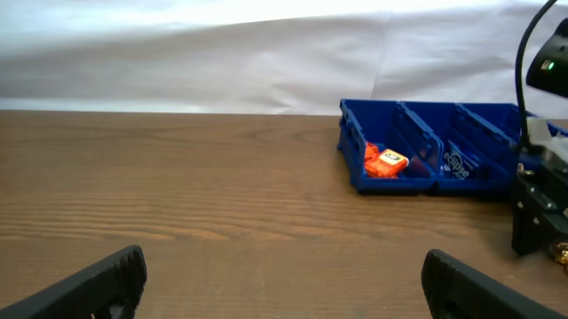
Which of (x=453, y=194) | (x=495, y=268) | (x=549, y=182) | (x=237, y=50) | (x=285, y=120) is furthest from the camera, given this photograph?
(x=285, y=120)

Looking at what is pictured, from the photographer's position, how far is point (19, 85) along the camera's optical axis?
1.911ft

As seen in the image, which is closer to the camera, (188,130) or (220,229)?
(220,229)

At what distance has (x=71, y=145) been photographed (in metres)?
0.490

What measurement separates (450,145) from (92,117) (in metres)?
0.668

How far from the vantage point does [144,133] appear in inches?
21.15

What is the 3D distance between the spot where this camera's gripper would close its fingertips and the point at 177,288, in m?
0.216

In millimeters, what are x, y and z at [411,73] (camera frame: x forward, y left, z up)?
(577, -270, 176)

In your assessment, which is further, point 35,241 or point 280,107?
point 280,107

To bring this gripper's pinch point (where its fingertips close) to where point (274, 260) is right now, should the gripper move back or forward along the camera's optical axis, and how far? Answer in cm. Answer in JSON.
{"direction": "forward", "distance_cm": 20.4}

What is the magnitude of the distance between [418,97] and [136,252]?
0.639 m

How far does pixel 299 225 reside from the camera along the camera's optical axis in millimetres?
345

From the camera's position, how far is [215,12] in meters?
0.513

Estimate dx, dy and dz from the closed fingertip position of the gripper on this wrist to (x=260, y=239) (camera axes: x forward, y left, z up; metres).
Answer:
(0.228, 0.020, -0.054)

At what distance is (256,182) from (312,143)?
0.155 m

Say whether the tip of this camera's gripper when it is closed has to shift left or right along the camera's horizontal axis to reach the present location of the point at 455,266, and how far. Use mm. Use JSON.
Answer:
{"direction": "right", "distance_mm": 49}

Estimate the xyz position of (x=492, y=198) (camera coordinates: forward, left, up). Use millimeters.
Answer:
(396, -298, -54)

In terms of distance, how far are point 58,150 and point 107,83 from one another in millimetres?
178

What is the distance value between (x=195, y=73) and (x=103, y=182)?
0.909 ft

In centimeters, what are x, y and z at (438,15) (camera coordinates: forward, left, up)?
(51.8, -29.3, 26.4)

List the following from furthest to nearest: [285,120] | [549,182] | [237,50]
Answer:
[285,120], [237,50], [549,182]

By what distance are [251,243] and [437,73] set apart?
0.515m

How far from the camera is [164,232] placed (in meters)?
0.330

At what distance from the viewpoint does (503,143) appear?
1.232ft

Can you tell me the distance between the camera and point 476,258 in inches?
12.11

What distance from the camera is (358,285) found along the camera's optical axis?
277 millimetres
